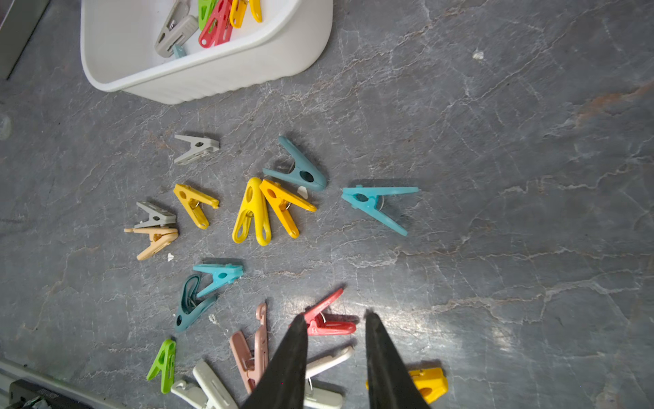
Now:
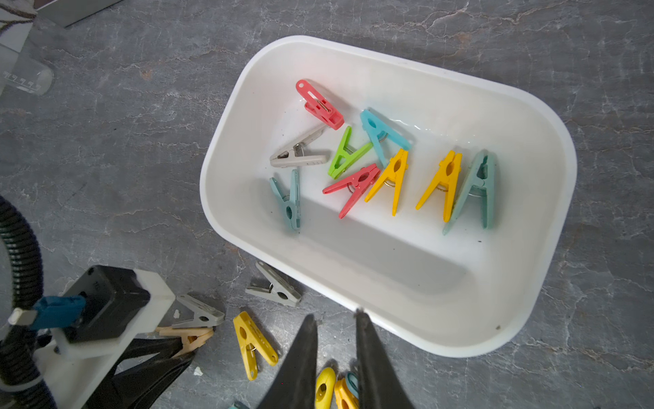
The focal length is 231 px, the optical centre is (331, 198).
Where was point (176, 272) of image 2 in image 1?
[131, 193]
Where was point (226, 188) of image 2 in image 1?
[109, 66]
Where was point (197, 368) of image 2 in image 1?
[169, 255]
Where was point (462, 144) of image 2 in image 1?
out of view
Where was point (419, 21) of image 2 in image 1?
out of view
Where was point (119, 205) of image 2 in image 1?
[80, 175]
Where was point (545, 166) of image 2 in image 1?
out of view
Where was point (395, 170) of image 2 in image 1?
out of view
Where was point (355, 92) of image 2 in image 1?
out of view
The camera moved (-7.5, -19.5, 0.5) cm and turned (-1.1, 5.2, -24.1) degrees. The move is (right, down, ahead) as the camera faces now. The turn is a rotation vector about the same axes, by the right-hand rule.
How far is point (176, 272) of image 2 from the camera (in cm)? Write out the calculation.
Match in image 1: (131, 193)
Lens distortion: small
Without the rotation = (131, 193) rotated by (1.1, -5.2, 24.1) degrees = (114, 95)
Disparity in y = 95 - 272 = -177 px
Pixels from centre = 95 - 198 = -103 px
Depth = (focal length × move down - pixels from centre × move ahead) / disparity = (231 × (-19.5) - (-103) × 0.5) / (-177) = (-4504.5 - (-51.5)) / (-177) = -4453 / (-177) = 25.2 cm
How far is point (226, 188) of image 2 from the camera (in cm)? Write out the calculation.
Match in image 1: (109, 66)
Lens distortion: small, but non-square pixels can throw off triangulation
Depth ≈ 19.7 cm
